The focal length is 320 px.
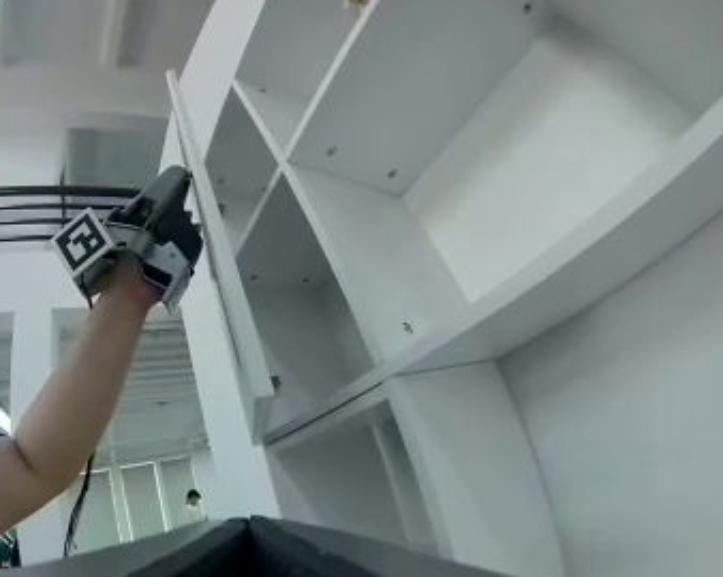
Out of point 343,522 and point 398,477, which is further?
point 398,477

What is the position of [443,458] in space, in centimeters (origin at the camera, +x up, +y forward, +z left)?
(-14.7, 27.7, -8.2)

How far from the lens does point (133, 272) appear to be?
0.309m

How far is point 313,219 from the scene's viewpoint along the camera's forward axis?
1.262 ft

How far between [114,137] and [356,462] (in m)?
4.003

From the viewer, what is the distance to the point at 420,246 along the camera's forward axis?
509 mm

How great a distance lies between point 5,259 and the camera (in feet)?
3.826

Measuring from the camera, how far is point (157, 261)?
319 millimetres

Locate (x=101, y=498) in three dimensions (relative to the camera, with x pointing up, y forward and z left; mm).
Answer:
(-3306, 3254, 3966)

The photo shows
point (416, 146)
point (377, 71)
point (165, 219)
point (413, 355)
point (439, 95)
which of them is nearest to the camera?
point (413, 355)

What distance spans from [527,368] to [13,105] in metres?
4.337

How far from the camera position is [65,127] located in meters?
2.399

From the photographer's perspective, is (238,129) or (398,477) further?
(238,129)

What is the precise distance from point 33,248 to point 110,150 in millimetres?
1884

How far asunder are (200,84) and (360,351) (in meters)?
1.699

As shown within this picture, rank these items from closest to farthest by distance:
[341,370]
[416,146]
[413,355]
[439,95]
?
[413,355]
[439,95]
[416,146]
[341,370]

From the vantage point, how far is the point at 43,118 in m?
2.204

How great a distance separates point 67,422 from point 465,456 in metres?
0.414

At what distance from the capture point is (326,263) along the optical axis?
67.7 centimetres

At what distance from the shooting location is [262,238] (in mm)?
534

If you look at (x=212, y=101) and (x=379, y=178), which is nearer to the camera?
(x=379, y=178)

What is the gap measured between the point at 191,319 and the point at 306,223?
51.12 inches

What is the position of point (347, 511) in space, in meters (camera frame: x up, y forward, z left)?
(-0.352, 0.449, 0.001)
